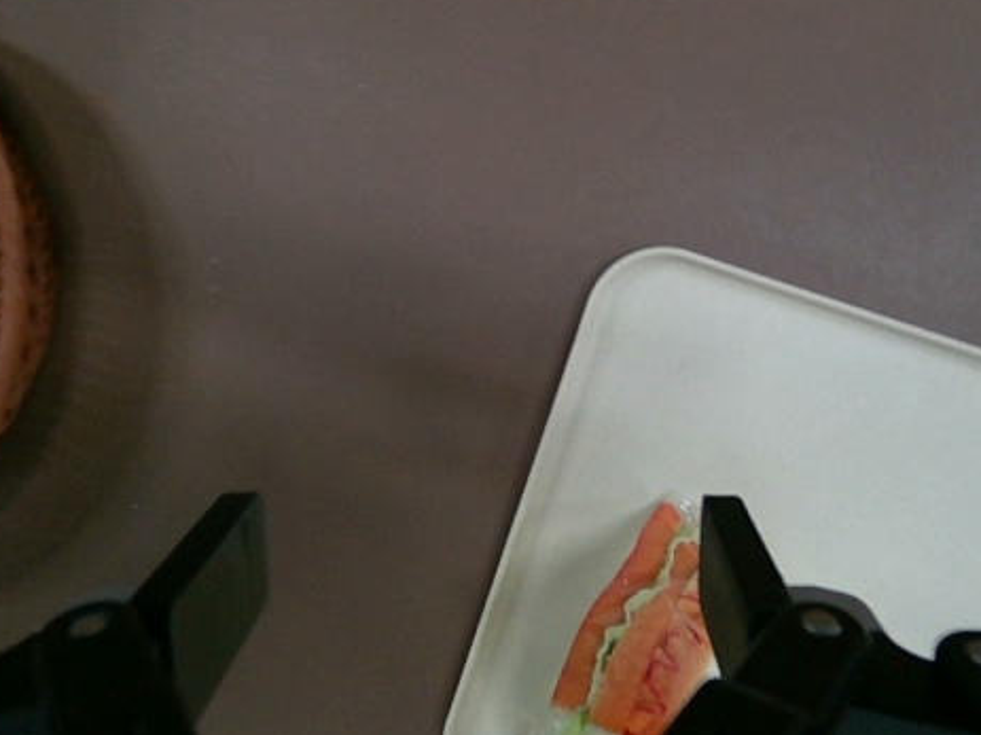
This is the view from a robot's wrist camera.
| in-plane offset from the gripper axis to the sandwich near (x=640, y=647) | 45mm to the right, 108mm down |
| the cream tray near (x=929, y=454) L/R of the jaws | right |
| forward distance from the gripper tips along the tool axis to the cream tray near (x=929, y=454) | 172mm |
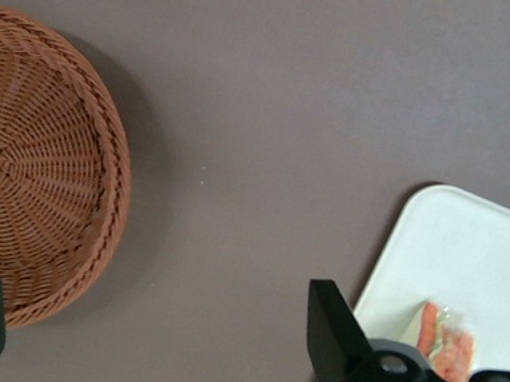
| in-plane offset from the gripper axis to the sandwich near (x=447, y=342) | 225mm to the right, 180mm down |
| forward distance from the gripper tips along the tool axis to the sandwich near (x=447, y=342) | 245mm |
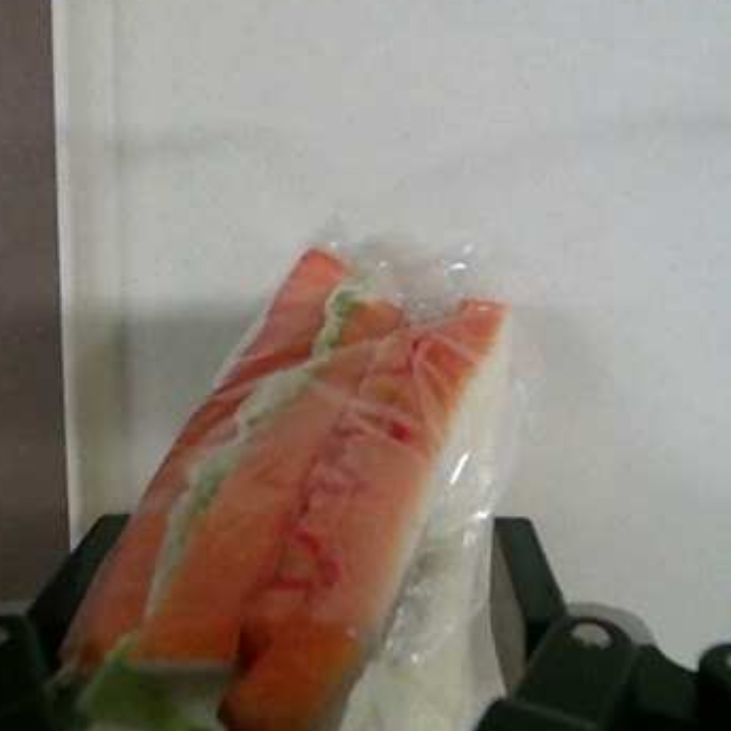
| in-plane offset from the gripper axis to the sandwich near (x=302, y=500) | 1mm to the left, 22mm up |
